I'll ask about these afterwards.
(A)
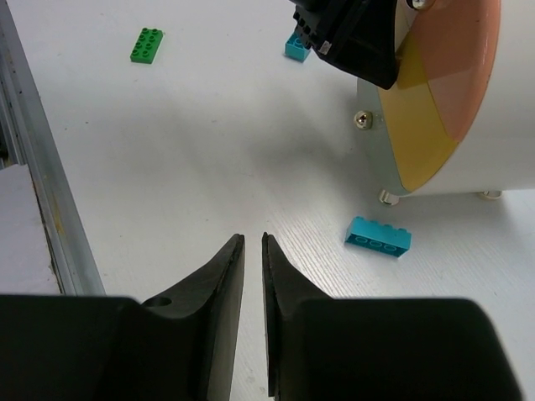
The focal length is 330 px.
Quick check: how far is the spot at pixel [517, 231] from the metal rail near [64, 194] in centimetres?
55.1 centimetres
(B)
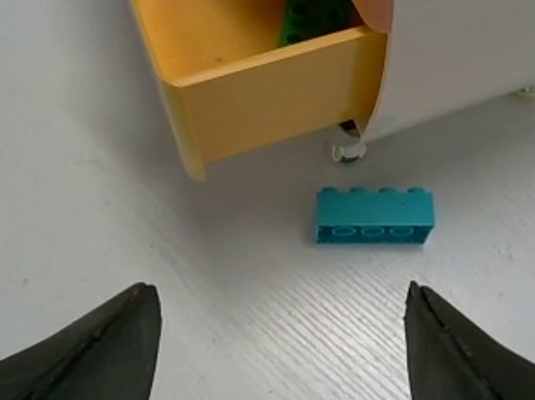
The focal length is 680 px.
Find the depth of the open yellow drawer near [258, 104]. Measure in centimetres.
25.7 centimetres
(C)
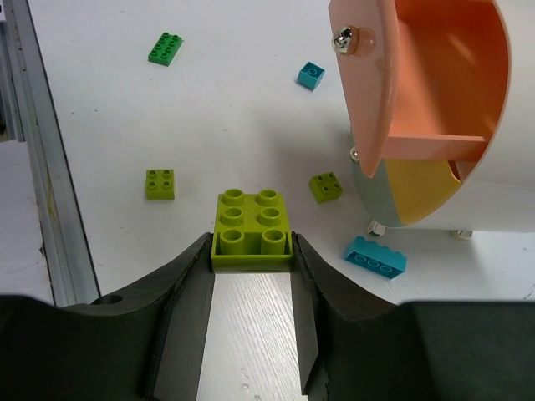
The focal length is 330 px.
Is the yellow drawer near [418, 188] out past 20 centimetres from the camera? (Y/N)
Y
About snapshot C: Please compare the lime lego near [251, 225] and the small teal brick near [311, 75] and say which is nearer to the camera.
the lime lego
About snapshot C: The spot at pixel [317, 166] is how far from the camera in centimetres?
45.5 centimetres
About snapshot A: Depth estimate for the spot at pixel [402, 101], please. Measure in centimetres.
29.2 centimetres
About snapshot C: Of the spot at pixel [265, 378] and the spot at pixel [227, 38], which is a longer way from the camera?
the spot at pixel [227, 38]
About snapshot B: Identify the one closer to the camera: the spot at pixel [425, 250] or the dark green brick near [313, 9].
the dark green brick near [313, 9]
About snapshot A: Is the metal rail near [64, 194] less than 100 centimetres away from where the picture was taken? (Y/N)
Y
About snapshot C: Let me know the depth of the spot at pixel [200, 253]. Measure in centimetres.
11.7 centimetres
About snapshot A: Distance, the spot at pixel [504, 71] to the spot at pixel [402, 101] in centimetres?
9.9 centimetres
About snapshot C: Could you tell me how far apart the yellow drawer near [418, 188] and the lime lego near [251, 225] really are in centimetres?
21.3 centimetres
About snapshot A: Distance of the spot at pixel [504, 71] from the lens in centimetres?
19.7 centimetres
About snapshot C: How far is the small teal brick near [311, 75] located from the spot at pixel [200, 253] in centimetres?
46.9 centimetres
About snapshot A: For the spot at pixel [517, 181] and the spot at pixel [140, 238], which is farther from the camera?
the spot at pixel [140, 238]
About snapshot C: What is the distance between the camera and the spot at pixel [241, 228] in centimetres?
13.5 centimetres
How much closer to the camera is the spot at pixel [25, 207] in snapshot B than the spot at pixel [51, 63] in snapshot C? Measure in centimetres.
6.4 centimetres
